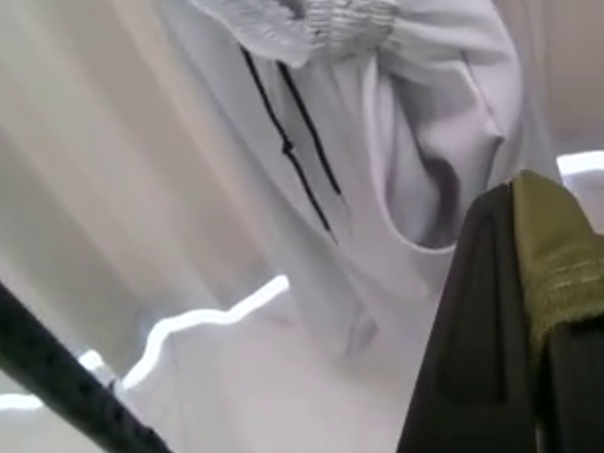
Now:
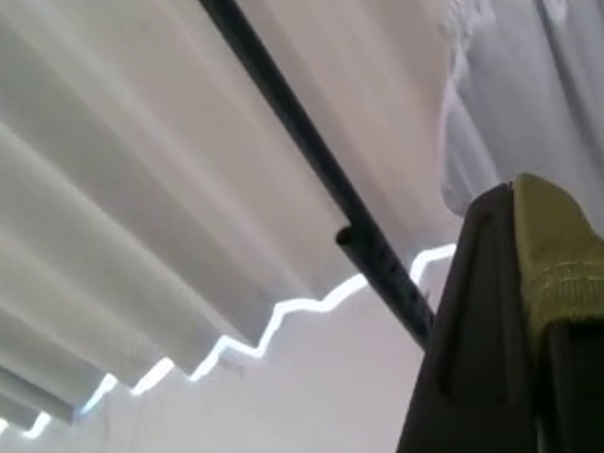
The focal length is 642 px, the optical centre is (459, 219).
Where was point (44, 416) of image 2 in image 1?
out of view
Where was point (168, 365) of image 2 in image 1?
out of view
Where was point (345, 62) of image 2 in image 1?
[42, 110]
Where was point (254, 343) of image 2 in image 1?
out of view
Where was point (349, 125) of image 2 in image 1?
[53, 184]
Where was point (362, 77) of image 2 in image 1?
[67, 129]
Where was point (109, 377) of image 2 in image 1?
out of view
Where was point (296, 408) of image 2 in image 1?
out of view
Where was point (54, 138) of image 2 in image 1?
out of view
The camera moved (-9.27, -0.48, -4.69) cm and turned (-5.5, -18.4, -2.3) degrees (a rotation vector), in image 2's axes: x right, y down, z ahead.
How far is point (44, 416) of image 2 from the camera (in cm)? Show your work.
In image 1: out of view, so can't triangulate
Estimated depth ≈ 160.8 cm
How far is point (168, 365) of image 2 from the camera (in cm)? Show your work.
In image 1: out of view, so can't triangulate
Estimated depth ≈ 160.3 cm
